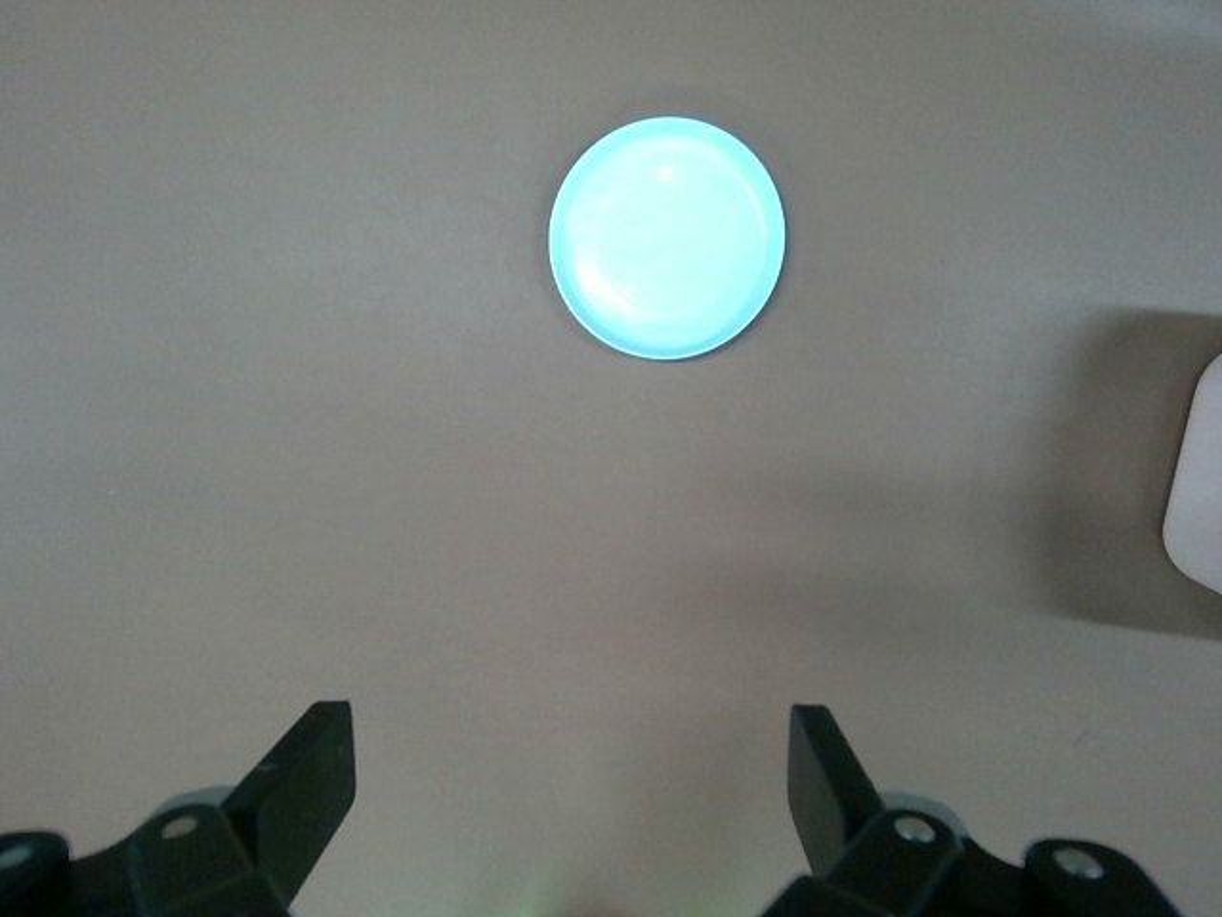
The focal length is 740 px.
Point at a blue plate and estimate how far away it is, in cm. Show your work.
Pixel: (669, 218)
Endpoints: (667, 117), (667, 358)
Apparent size = 358 - 117 = 241 px
Real size ≈ 18.5 cm
Distance from the camera = focal length · real size / apparent size = 740 · 18.5 / 241 = 56.8 cm
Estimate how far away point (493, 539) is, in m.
0.644
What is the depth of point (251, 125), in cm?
61.0
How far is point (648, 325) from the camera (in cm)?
60.2
